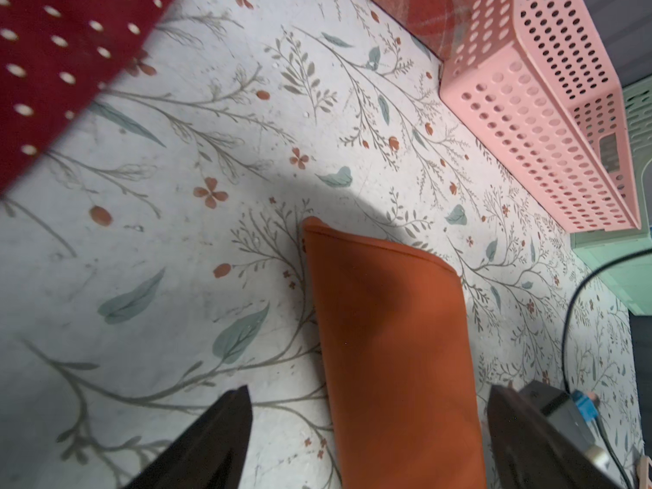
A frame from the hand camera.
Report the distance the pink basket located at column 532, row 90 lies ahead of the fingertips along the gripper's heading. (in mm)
Around 214 mm forward.
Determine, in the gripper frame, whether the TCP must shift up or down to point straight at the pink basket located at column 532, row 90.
For pointing at the pink basket located at column 532, row 90, the required vertical shift in gripper coordinates is up.
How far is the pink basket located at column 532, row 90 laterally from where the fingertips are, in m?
Roughly 0.143 m right for the pink basket located at column 532, row 90.
